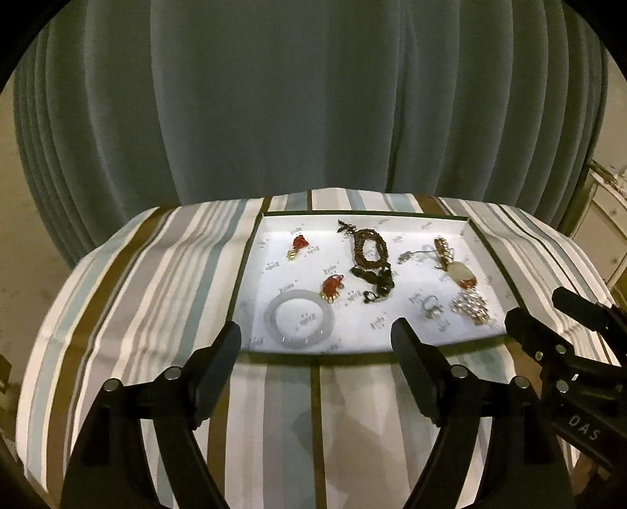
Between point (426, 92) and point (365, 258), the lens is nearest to point (365, 258).
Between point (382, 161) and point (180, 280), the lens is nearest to point (180, 280).
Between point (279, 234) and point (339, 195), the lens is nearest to point (279, 234).
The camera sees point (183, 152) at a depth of 0.57 m.
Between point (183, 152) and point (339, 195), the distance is 0.49 m.
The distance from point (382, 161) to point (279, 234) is 0.45 m.
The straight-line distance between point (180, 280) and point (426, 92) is 0.71 m.
